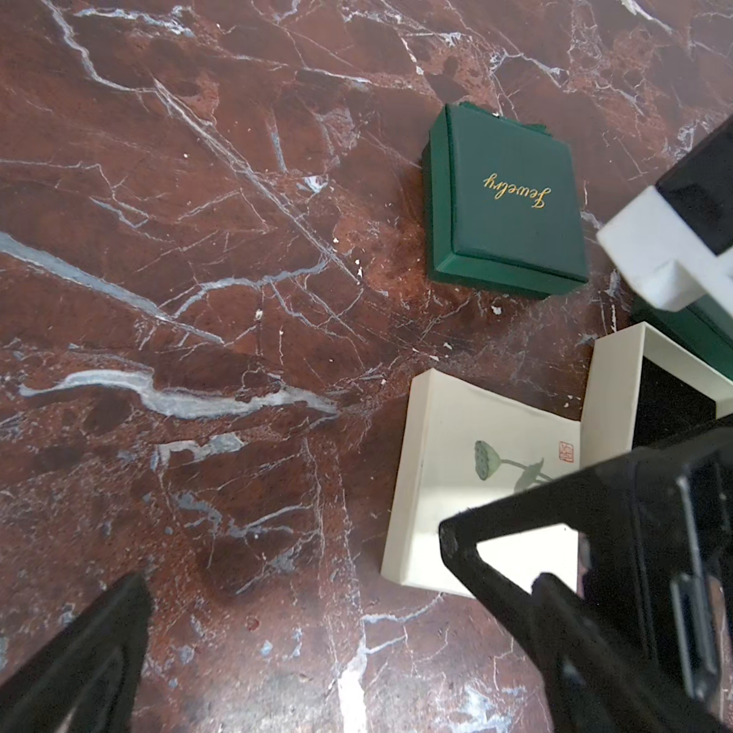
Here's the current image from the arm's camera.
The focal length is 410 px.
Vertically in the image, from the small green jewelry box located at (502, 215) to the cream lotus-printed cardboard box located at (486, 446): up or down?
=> Down.
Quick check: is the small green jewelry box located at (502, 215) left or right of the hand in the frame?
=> Right.
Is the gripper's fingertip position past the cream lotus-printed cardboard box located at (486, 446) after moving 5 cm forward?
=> No.
